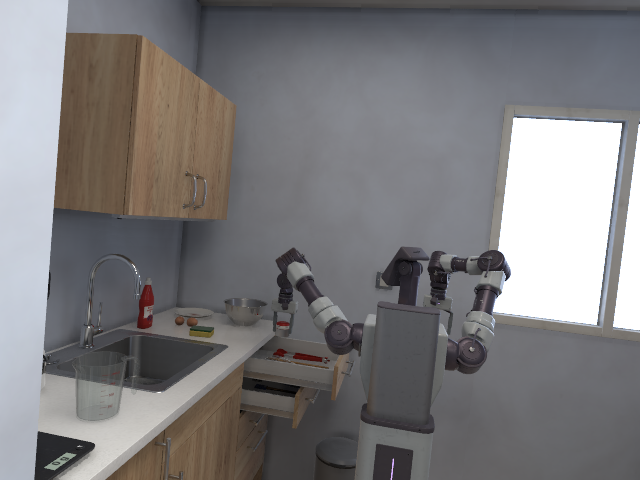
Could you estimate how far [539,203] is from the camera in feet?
7.066

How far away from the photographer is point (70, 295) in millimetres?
1641

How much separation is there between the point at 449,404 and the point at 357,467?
1082 mm

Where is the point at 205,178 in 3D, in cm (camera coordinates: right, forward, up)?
(-49.0, 189.6, 26.3)

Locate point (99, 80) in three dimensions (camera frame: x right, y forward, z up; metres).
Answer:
(-0.694, 1.394, 0.502)

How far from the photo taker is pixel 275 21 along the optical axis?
2.310 metres

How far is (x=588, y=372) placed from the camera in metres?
2.084

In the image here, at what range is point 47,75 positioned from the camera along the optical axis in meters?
0.700

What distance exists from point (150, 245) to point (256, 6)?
1357 millimetres

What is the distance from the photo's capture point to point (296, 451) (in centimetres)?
234.9

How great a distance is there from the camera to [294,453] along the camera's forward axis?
2.351 m

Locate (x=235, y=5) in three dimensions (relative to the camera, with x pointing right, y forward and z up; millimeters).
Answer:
(-447, 2340, 1240)

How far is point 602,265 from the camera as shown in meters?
2.111

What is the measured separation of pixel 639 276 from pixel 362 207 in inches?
52.81

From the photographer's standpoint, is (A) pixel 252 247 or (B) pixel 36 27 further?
(A) pixel 252 247

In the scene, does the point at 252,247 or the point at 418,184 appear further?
the point at 252,247

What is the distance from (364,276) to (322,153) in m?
0.668

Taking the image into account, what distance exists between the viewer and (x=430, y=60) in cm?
217.6

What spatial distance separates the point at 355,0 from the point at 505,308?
5.528 ft

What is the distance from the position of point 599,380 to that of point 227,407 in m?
1.708

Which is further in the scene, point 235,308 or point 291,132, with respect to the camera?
point 291,132
